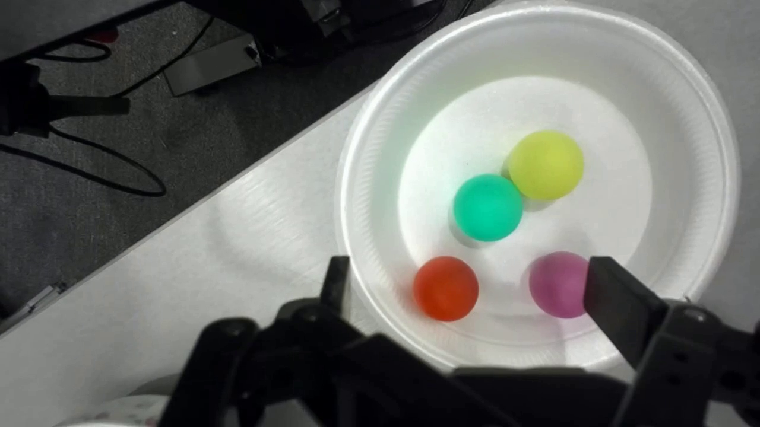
Measuring x from the photo's centre, increasing to the right, is the pink ball at pixel (558, 268)'s horizontal error positive or negative? Format: JSON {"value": "positive"}
To protect a centred gripper from the yellow ball at pixel (544, 161), on which side should a bumper pad go, right or left? Format: JSON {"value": "right"}
